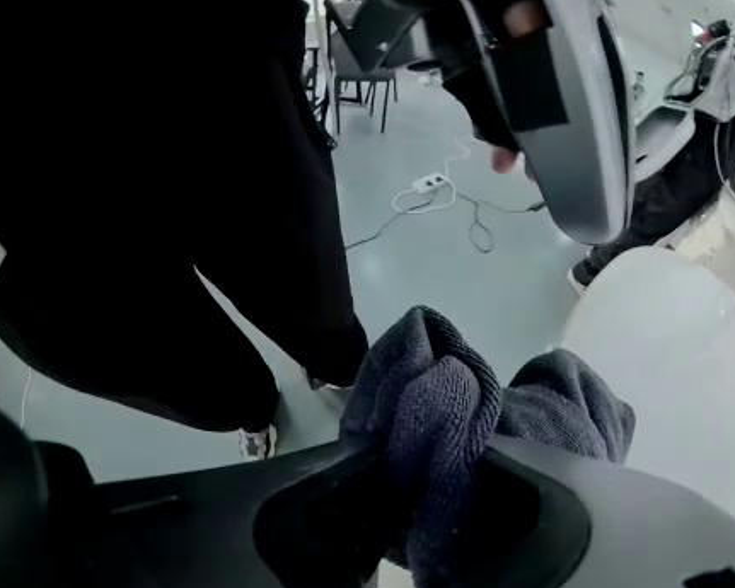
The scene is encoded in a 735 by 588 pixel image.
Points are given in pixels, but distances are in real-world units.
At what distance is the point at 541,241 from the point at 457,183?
615 mm

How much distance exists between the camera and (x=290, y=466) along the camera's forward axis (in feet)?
0.228

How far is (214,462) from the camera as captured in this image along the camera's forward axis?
28.79 inches

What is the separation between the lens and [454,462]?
0.070 meters

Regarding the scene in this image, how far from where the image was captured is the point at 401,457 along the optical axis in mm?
78

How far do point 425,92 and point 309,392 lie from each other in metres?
3.070

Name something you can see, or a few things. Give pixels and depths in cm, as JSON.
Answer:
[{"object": "cloth", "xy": [432, 403], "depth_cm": 8.1}]

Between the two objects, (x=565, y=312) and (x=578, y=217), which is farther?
(x=565, y=312)

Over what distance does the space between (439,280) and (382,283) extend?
0.239 meters

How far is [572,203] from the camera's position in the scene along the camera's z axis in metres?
0.065

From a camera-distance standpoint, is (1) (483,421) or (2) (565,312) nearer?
(1) (483,421)

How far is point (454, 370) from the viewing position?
0.290 feet

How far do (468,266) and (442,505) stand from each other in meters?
1.130

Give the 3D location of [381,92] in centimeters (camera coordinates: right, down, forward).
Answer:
(4.1, -191.8, 213.5)

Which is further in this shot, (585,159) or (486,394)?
(486,394)

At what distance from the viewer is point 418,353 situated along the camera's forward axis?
0.322ft

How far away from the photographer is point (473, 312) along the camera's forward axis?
969mm

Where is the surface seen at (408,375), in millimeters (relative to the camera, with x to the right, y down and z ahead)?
(15, 32, 95)
